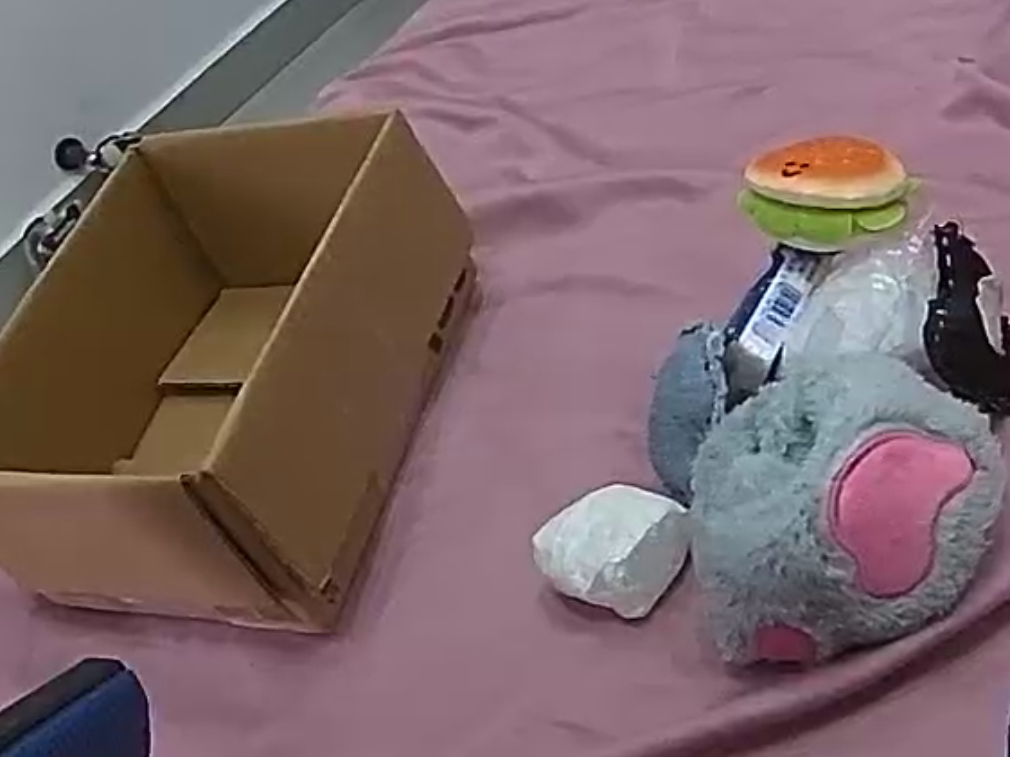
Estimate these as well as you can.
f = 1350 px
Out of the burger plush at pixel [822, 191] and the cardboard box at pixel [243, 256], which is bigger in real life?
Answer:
The cardboard box.
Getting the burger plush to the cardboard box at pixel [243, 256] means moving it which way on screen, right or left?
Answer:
Left.
